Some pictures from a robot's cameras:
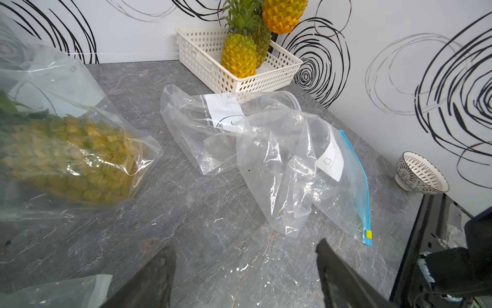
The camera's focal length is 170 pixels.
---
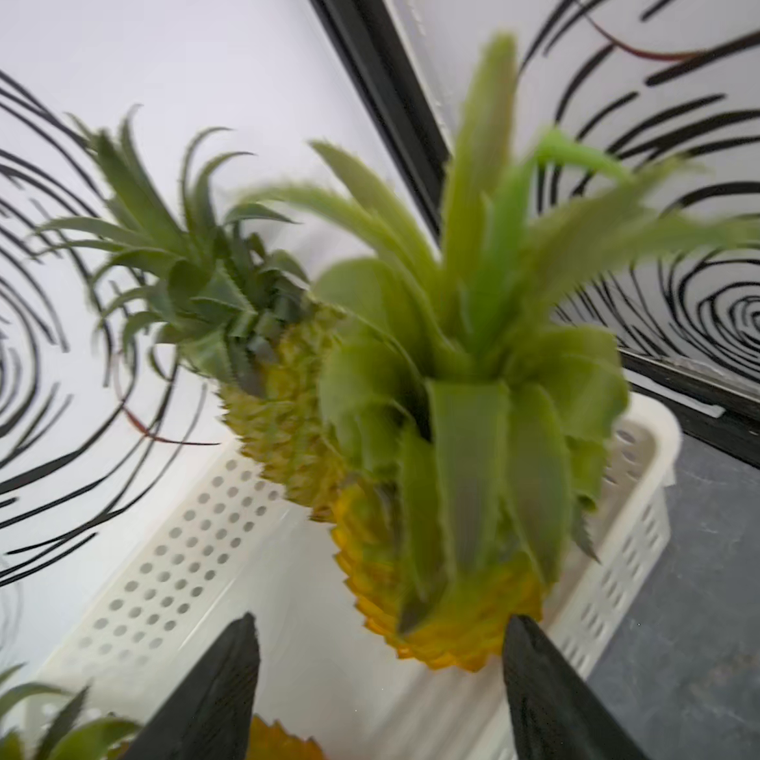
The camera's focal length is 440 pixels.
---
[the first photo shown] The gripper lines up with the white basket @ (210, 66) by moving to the left.
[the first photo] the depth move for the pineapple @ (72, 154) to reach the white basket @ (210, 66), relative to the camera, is farther
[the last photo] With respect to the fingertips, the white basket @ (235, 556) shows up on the left side of the frame.
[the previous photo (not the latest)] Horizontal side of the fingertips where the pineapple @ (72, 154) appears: left
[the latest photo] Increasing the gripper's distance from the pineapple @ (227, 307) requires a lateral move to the right.
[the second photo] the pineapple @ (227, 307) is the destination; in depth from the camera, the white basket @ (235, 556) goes closer
